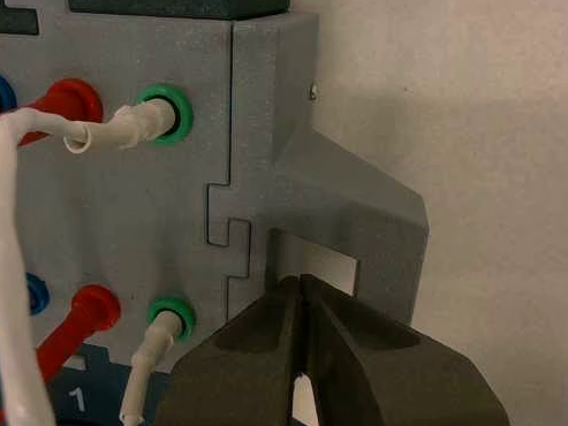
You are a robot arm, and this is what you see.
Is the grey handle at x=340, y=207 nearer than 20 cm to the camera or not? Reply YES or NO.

YES

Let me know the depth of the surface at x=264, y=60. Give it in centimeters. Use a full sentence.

The surface at x=264, y=60 lies at roughly 10.1 cm from the camera.

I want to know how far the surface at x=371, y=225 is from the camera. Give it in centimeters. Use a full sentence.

The surface at x=371, y=225 lies at roughly 11.2 cm from the camera.

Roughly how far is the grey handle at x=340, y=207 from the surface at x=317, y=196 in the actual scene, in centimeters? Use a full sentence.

distance from the grey handle at x=340, y=207 to the surface at x=317, y=196 is roughly 0.6 cm

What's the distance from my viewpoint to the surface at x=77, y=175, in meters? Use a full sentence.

Seen from the camera, the surface at x=77, y=175 lies at a depth of 0.121 m.

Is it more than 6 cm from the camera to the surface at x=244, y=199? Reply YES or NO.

YES

